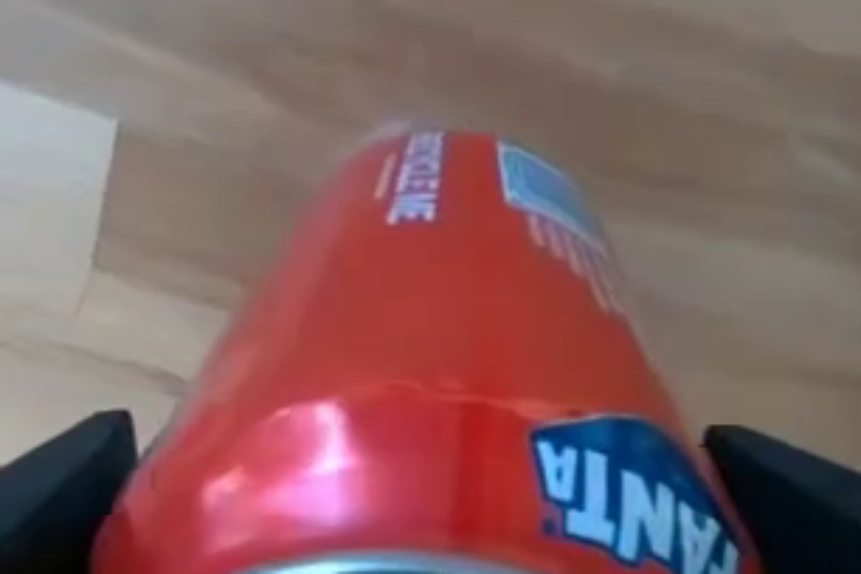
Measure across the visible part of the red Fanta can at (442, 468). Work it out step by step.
True span ≈ 5.0 cm
Edges: (139, 468), (707, 468)
Span in pixels = 707 − 139 = 568 px
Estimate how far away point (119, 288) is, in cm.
19.1
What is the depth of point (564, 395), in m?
0.078
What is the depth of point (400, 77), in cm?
16.9
